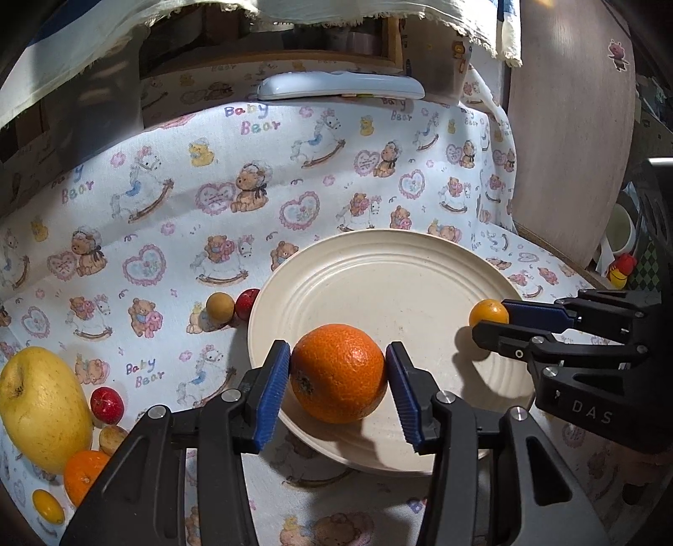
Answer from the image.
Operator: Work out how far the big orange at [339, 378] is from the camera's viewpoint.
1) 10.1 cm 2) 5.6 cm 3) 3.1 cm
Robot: 1
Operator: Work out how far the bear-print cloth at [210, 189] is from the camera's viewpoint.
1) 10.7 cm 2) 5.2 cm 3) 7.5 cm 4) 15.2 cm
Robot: 4
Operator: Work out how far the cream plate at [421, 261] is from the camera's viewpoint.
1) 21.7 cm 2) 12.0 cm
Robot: 1
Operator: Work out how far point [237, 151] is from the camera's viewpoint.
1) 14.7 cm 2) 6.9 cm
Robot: 1
